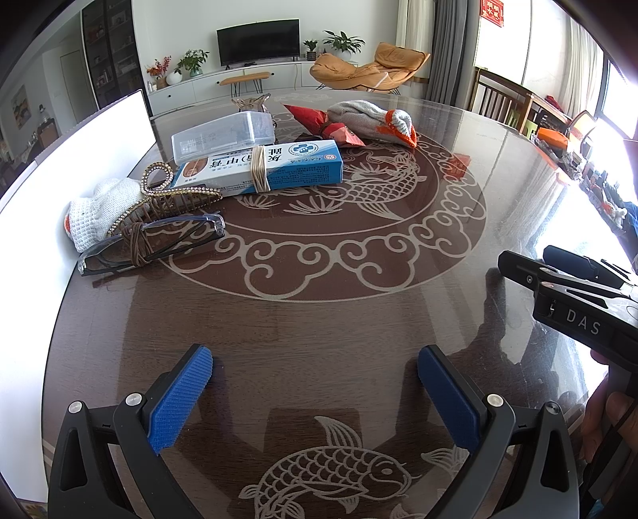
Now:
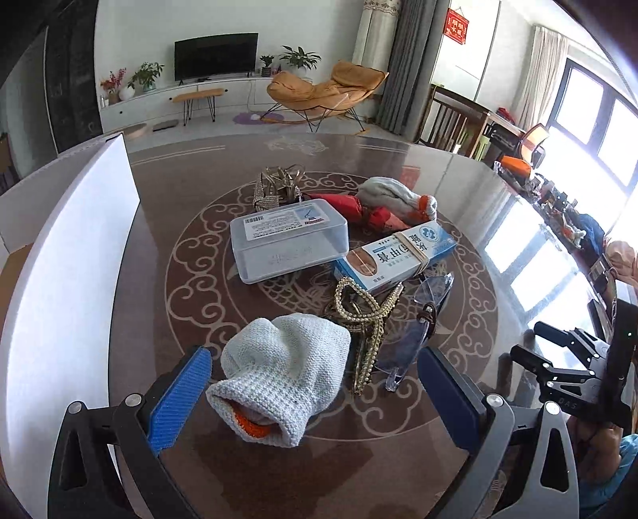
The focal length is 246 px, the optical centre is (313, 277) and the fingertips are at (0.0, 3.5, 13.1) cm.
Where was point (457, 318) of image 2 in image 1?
[417, 210]
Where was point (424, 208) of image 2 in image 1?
[390, 119]
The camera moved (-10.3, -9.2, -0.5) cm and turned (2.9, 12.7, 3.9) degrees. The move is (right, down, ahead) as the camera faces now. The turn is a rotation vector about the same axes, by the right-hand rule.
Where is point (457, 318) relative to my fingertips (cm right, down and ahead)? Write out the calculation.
Match in image 1: (417, 210)
Lens distortion: too large to triangulate
Depth ≈ 21.3 cm
Right of the camera ≈ 14.5 cm
Down from the camera ≈ 4.1 cm
From the fingertips = (right, down, depth) - fingertips = (14.5, 4.1, 21.3) - (0.0, 3.5, 13.1) = (14.5, 0.6, 8.2) cm
Between the fingers? no
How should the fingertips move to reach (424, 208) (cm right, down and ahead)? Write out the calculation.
Match in image 1: (390, 119)
Lens distortion: noticeable, but triangulation still works here
With the camera's turn undone = (390, 119) rotated by (-2.9, -12.7, -3.9) degrees = (322, 139)
Parallax in x = 322 - 424 = -102 px
Pixels from centre = 322 - 313 = 9 px
Depth = (focal length × move right - pixels from centre × move ahead) / parallax = (246 × (-10.3) - 9 × (-0.5)) / (-102) = (-2533.8 - (-4.5)) / (-102) = -2529.3 / (-102) = 24.8 cm
Right of the camera ≈ 12.5 cm
Down from the camera ≈ -7.8 cm
From the fingertips = (right, down, depth) - fingertips = (12.5, -7.8, 24.8) - (0.0, 3.5, 13.1) = (12.5, -11.3, 11.7) cm
Between the fingers? no
